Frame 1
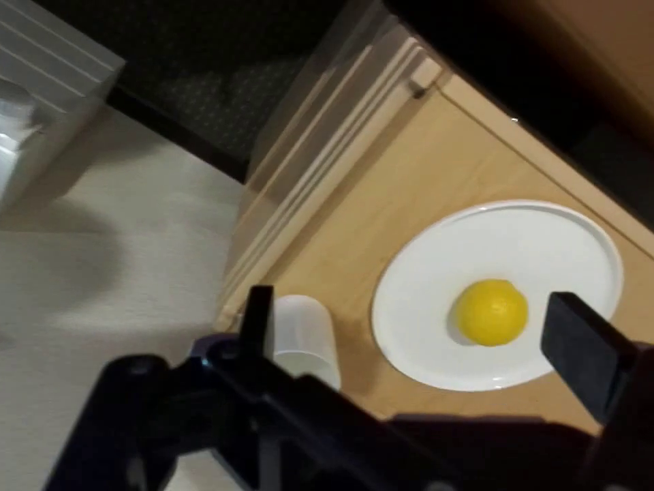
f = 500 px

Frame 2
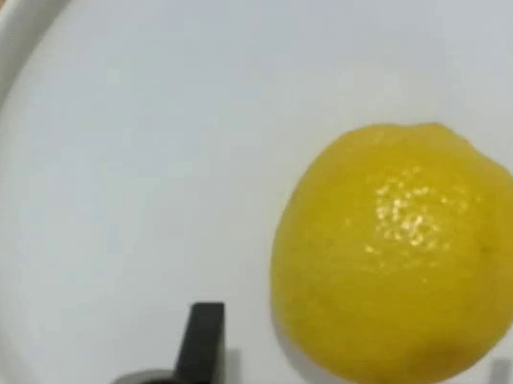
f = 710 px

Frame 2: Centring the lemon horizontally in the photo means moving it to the left.
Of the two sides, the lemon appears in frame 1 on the right.
